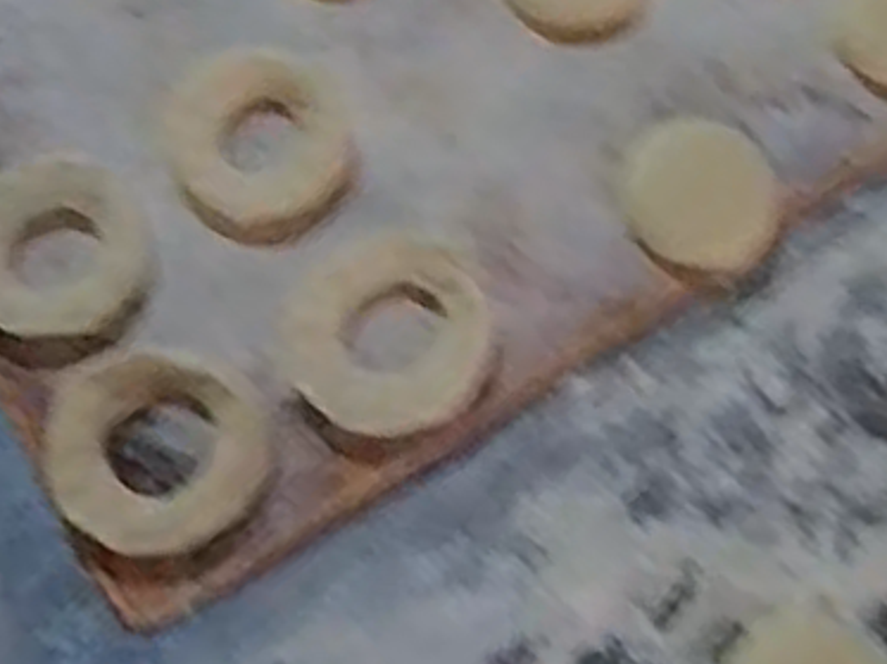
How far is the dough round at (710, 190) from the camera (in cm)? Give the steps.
Edges: (616, 199), (784, 199)
Actual size ~ 7.3 cm
Apparent size = 784 - 616 = 168 px
Focal length ~ 1350 px
Depth = focal length * actual size / apparent size = 1350 * 7.3 / 168 = 58.7 cm
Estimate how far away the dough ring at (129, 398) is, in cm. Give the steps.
Edges: (40, 461), (273, 461)
Actual size ~ 9.2 cm
Apparent size = 273 - 40 = 233 px
Depth = focal length * actual size / apparent size = 1350 * 9.2 / 233 = 53.3 cm
